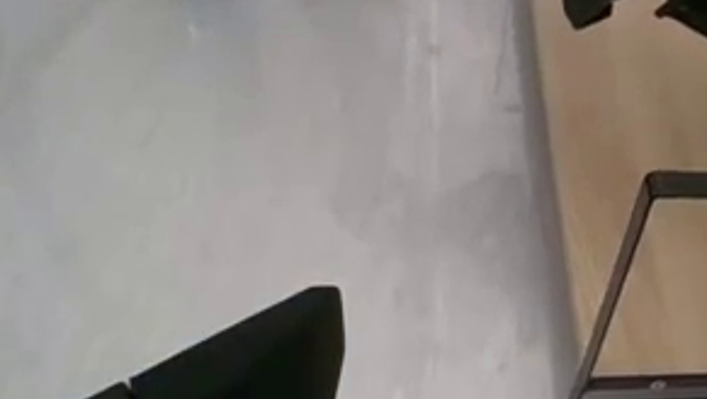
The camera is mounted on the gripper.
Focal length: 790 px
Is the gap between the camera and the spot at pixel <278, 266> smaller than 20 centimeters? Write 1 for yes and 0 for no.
0
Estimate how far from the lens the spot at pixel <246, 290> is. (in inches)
17.6 inches.
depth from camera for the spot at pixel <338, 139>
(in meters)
0.519 meters.
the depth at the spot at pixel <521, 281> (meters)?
0.440 meters.
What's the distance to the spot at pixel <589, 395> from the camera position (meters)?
0.373 meters.
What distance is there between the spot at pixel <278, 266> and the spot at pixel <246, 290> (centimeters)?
2.2 centimeters.
